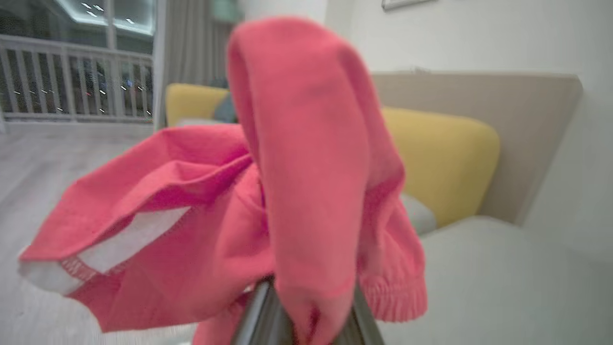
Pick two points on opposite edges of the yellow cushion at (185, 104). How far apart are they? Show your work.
True size ≈ 53.7 cm
Edge pixels: (166, 104), (217, 104)
Size in the image = 217 - 166 = 51 px
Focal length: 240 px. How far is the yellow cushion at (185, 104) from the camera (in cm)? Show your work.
Distance from the camera = focal length × true size / size in the image = 240 × 53.7 / 51 = 252.7 cm
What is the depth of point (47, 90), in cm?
281.6
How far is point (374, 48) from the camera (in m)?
2.064
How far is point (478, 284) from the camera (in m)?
0.440
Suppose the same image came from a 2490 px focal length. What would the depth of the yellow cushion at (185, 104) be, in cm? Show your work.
Distance from the camera = focal length × true size / size in the image = 2490 × 53.7 / 51 = 2621.8 cm
